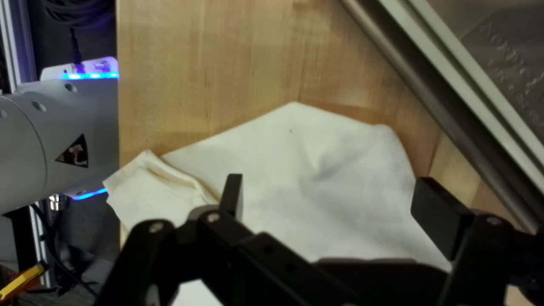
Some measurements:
What is the depth value of the point at 54,101? Measure in cm. Roughly is fine. Answer: 33
What is the depth value of the cream cloth located at 305,183? Measure in cm. Roughly is fine. Answer: 20
What is the depth value of the point at 56,154? Measure in cm. Roughly is fine. Answer: 31
What is the depth value of the point at 348,87? Measure in cm. Roughly is fine. Answer: 21
What is the depth value of the point at 449,127? Measure in cm. Roughly is fine. Answer: 16
What is the depth value of the point at 197,152? Measure in cm. Roughly is fine. Answer: 25
Can you measure the point at 56,154 to the cream cloth located at 305,183? Measure in cm. Roughly is fine. Answer: 26
